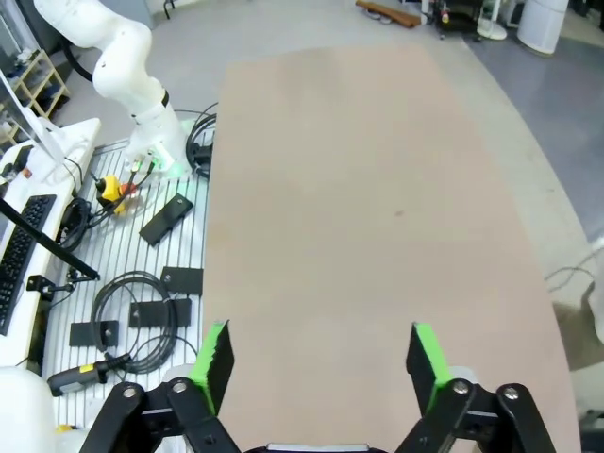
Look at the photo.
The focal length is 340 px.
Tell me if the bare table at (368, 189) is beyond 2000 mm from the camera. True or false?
false

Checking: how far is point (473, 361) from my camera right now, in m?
0.453

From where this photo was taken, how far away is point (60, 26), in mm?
468

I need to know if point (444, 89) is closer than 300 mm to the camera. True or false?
false

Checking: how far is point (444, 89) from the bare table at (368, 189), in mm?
391

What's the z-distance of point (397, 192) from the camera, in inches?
24.3

